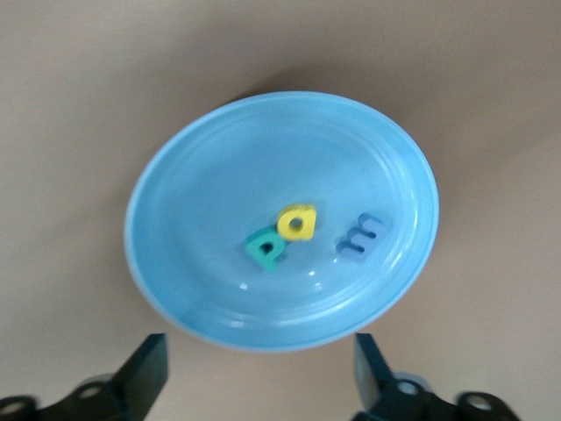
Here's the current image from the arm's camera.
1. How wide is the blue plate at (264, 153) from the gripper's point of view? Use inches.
7.6
